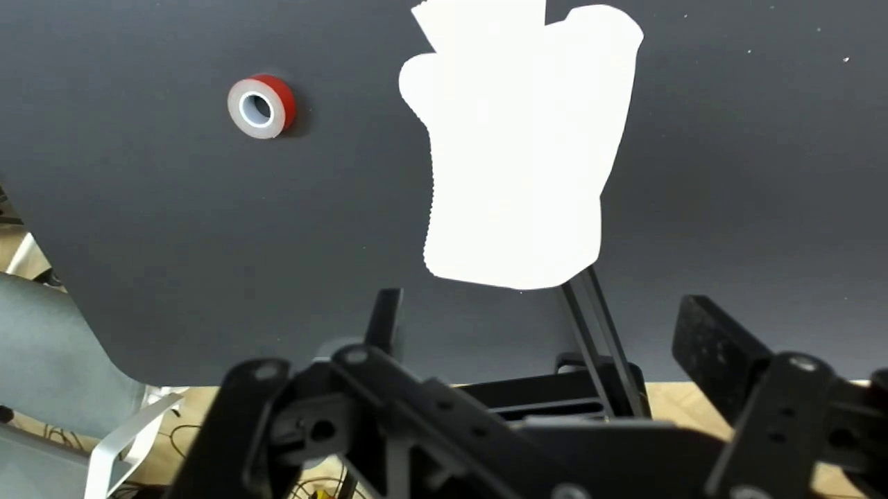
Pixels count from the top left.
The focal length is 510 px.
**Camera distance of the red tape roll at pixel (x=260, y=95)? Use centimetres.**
about 43.2 cm

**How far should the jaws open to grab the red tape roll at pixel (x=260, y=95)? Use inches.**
about 2.2 in

